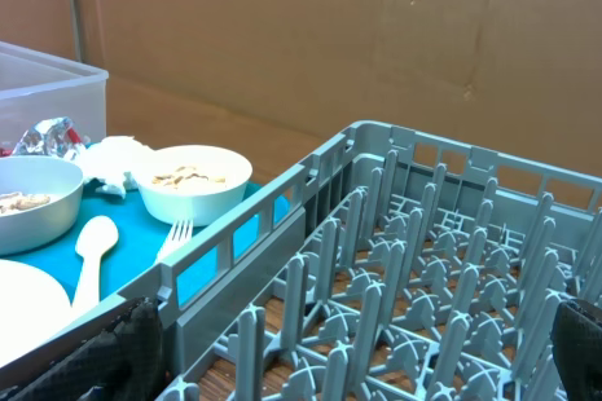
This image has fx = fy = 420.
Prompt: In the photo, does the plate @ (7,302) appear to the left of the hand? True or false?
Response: true

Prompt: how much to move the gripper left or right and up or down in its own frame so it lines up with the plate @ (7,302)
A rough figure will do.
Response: 25 centimetres left, then 14 centimetres down.

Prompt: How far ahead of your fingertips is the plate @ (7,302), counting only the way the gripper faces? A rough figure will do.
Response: 16 centimetres forward.

